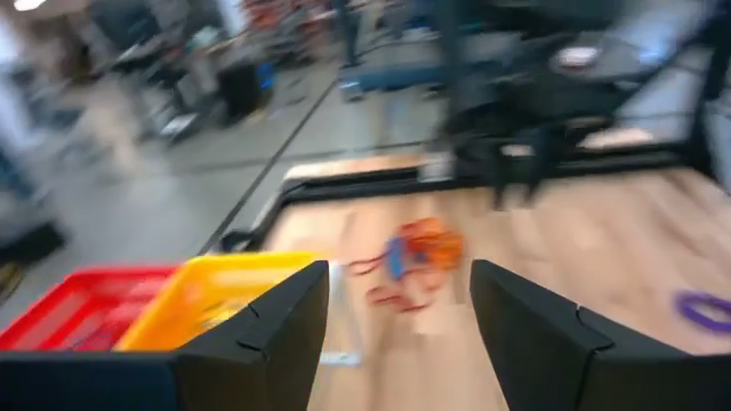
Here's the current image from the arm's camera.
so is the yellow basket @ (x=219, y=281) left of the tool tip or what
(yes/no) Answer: yes
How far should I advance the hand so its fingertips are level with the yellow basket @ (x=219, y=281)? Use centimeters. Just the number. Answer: 16
